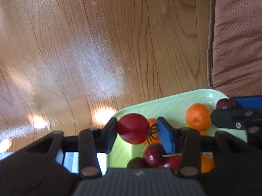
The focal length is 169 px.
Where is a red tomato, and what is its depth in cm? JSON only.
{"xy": [133, 128], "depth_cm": 13.7}
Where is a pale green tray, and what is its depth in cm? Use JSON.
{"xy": [171, 101], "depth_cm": 24.8}
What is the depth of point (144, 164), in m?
0.18
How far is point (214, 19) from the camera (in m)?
0.27
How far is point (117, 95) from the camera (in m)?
0.32
